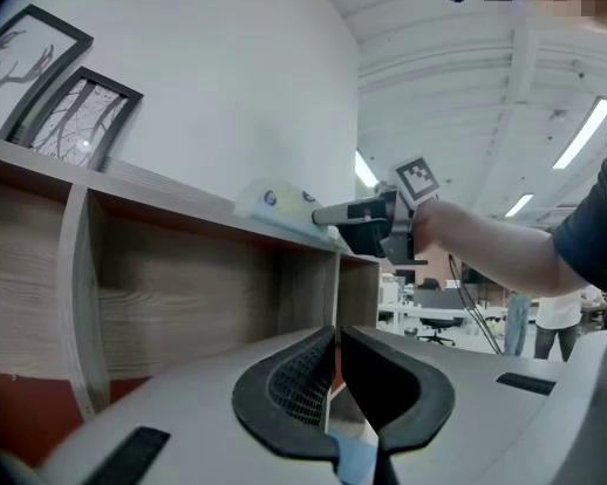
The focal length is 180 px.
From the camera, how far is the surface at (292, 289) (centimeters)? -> The camera is 34.7 centimeters from the surface at (292, 289).
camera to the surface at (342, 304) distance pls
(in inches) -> Its depth is about 21.2 inches.
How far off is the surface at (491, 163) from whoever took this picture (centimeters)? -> I'd say 159.0 centimeters.
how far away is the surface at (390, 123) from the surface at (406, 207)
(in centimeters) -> Close to 212.1 centimeters.
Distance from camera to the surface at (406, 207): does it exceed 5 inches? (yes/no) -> Yes.
